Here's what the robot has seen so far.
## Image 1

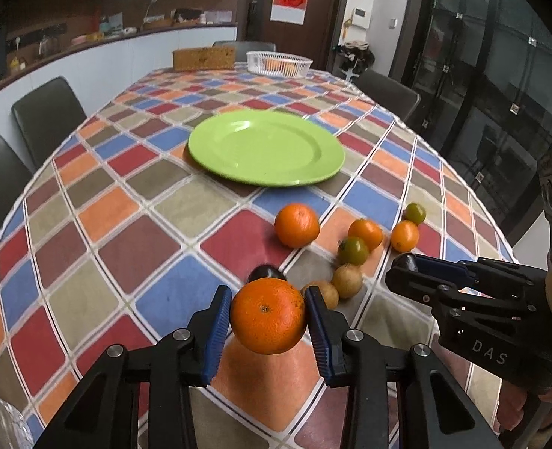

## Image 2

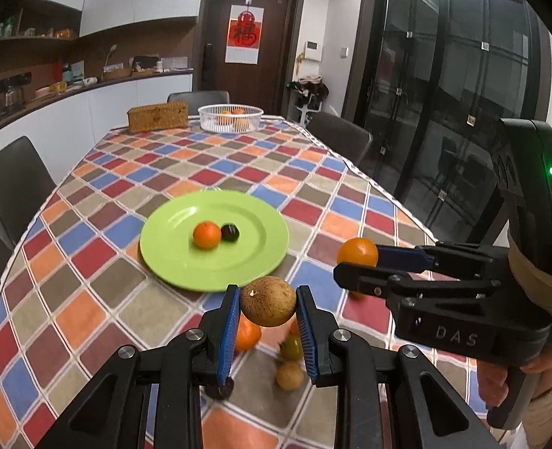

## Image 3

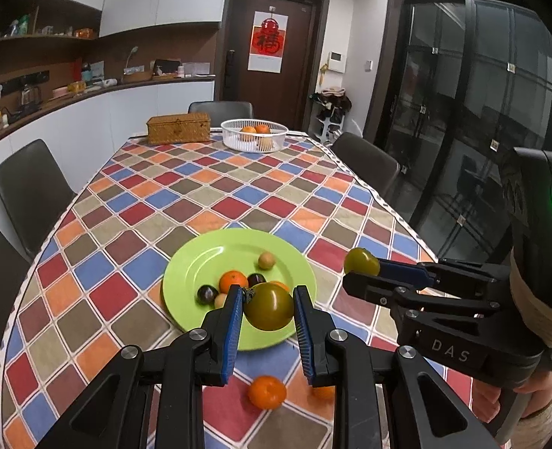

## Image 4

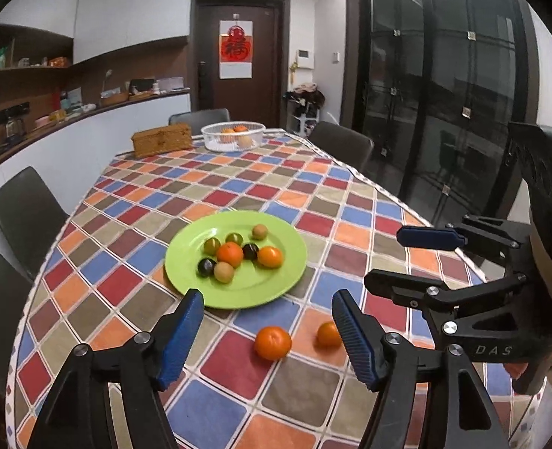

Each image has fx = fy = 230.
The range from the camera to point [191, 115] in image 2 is 108.2cm.
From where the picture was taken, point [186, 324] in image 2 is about 22.4cm away.
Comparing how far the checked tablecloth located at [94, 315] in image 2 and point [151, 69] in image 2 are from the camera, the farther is point [151, 69] in image 2.
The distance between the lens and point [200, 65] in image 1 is 72.4cm.
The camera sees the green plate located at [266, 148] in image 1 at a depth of 31.8cm.
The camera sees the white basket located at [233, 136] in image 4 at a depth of 77.6cm.
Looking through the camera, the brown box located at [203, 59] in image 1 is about 70.9cm away.
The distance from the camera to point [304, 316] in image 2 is 9.4cm.
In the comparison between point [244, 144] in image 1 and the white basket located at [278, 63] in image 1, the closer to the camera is point [244, 144] in image 1.
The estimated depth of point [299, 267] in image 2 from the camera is 31.8cm.
